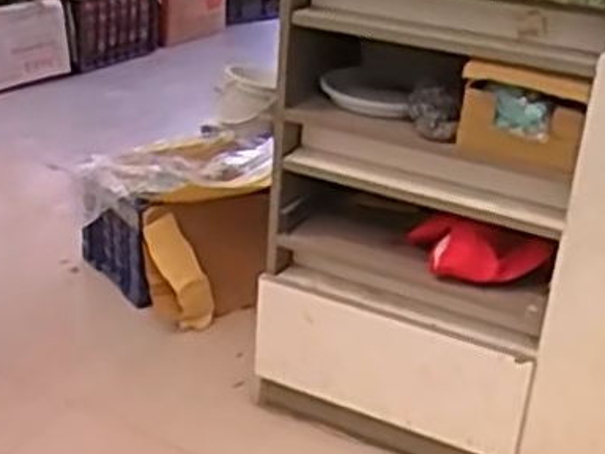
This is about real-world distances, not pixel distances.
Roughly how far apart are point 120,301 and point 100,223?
164 millimetres

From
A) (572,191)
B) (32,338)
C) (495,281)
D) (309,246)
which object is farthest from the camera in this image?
(32,338)

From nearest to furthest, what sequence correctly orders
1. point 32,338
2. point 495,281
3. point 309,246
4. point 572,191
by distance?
point 572,191
point 495,281
point 309,246
point 32,338

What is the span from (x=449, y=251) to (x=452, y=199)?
8.0 centimetres

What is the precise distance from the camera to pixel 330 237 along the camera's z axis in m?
1.608

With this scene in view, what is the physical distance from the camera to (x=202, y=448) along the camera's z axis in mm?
1644

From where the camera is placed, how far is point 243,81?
233.9 centimetres

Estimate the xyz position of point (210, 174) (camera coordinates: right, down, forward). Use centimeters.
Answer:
(-18.2, -10.4, 197.2)

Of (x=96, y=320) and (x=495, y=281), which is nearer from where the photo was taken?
(x=495, y=281)

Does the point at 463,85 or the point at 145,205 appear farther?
the point at 145,205

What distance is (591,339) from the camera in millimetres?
1398

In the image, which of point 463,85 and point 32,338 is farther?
point 32,338

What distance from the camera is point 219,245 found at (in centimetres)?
192.1

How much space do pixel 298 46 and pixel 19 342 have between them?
80.2cm

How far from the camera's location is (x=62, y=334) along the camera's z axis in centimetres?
189.9

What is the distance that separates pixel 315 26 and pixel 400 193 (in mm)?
277

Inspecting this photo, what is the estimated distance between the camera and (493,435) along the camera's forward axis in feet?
5.004

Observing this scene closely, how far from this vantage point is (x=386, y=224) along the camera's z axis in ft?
5.124

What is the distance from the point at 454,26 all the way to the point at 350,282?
0.440m

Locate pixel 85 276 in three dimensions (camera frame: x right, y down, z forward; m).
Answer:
(-0.447, 0.102, 2.050)

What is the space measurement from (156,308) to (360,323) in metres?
0.504

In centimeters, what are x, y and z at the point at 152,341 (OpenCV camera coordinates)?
(-28.5, 21.6, 188.7)

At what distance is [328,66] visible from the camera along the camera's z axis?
158.1 cm
